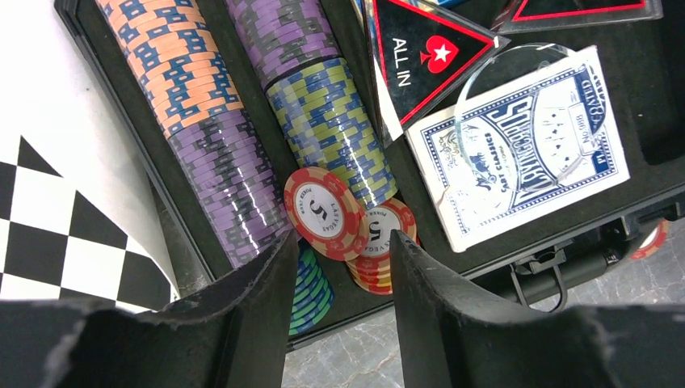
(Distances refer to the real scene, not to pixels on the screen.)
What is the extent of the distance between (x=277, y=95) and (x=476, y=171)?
95 mm

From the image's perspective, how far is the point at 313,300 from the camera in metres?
0.169

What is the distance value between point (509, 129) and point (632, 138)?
0.065 meters

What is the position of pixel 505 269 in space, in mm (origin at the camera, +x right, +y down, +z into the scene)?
(101, 48, 223)

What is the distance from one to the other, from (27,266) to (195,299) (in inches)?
9.18

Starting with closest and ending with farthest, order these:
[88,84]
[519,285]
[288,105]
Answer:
[288,105]
[88,84]
[519,285]

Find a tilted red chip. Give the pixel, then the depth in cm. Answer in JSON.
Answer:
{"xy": [323, 212], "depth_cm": 15.3}

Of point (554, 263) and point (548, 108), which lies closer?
point (548, 108)

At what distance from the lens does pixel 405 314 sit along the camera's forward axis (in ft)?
0.342

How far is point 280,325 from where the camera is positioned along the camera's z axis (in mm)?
104

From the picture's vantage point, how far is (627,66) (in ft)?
0.588

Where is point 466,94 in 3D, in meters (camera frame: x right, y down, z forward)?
(0.052, -0.044, 0.153)

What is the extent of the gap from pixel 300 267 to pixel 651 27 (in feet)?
0.695

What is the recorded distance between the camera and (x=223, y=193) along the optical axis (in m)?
0.153

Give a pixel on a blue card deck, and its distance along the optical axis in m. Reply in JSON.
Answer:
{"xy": [517, 153], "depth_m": 0.157}

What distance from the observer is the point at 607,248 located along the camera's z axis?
20.9 centimetres

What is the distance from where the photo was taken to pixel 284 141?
0.165 meters

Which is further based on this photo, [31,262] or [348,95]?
[31,262]

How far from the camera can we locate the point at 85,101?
17.1 centimetres
